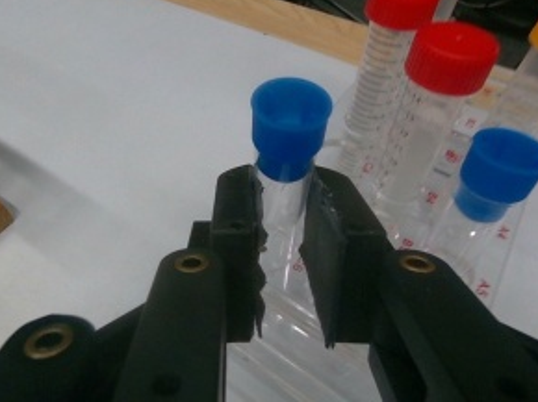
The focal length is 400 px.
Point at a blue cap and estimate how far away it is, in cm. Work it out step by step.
Pixel: (292, 102)
Edges: (291, 78), (291, 180)
Span in the image = 180 - 78 = 102 px
True span ≈ 1.9 cm
Distance = focal length × true span / span in the image = 400 × 1.9 / 102 = 7.5 cm
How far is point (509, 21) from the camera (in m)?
1.529
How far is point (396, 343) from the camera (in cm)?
6.9
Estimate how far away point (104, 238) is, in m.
0.214
